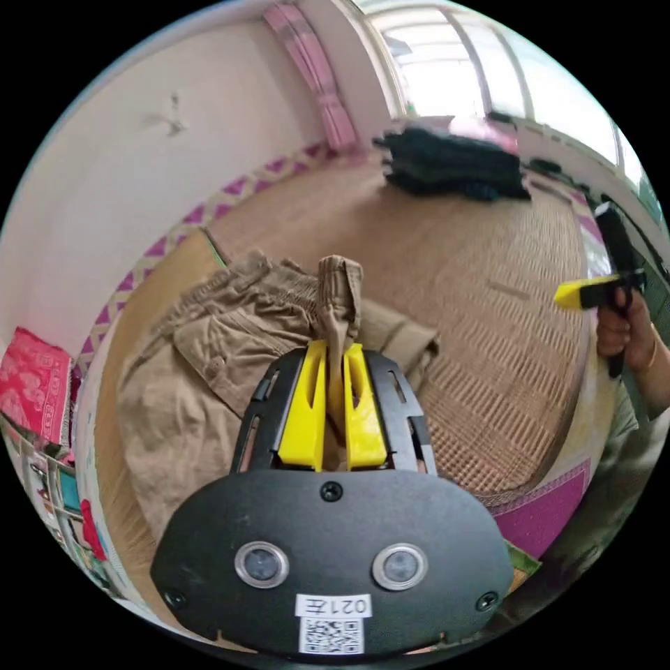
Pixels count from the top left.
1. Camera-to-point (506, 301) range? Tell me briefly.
The range from the camera to point (506, 301) is 22.2 centimeters.
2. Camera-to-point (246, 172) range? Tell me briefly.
The range from the camera to point (246, 172) is 134.4 centimeters.
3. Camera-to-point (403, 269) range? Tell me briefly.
The range from the camera to point (403, 269) is 30.1 centimeters.
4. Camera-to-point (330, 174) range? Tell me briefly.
The range from the camera to point (330, 174) is 97.7 centimeters.
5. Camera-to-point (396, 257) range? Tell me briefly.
The range from the camera to point (396, 257) is 32.1 centimeters.
